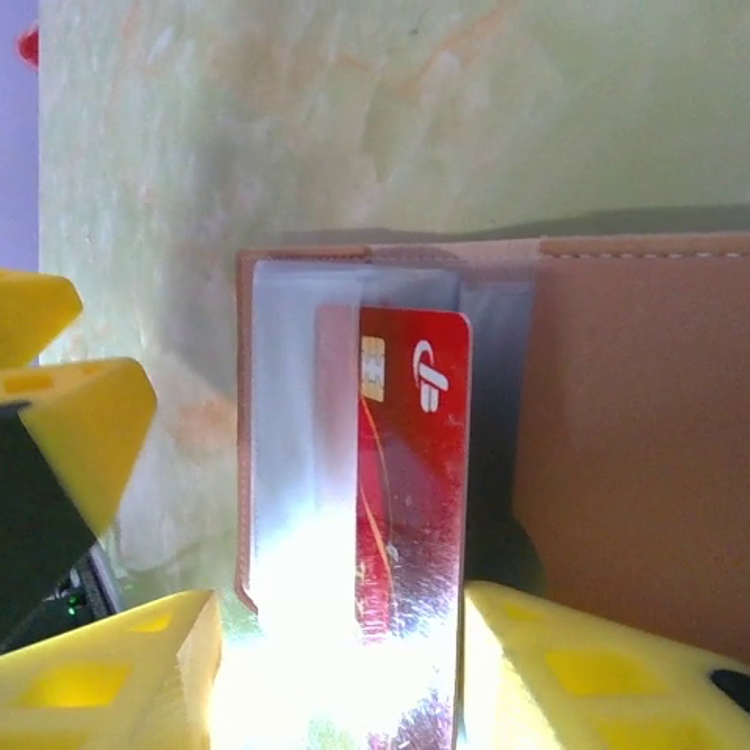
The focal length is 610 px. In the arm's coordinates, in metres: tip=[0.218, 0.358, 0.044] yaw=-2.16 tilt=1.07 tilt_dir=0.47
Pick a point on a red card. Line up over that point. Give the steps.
Red card: at (414, 452)
Spot straight below the gripper: (430, 589)
Error right in the picture ≈ -0.001 m
Error up in the picture ≈ 0.022 m
Picture right, in the arm's axes = (cos(yaw), sin(yaw)) = (cos(-2.16), sin(-2.16)) = (-0.556, -0.831)
Picture up, in the arm's axes = (-sin(yaw), cos(yaw)) = (0.831, -0.556)
Move = error right × picture right + error up × picture up = -0.001 × (-0.556, -0.831) + 0.022 × (0.831, -0.556) = (0.019, -0.011) m
Target = tip + move = (0.218, 0.358) + (0.019, -0.011) = (0.237, 0.347) m
Distance to move = √(0.019² + (-0.011)²) = 0.022 m
Already lined up (within 0.02 m)? 0.022 ≥ 0.02, so no
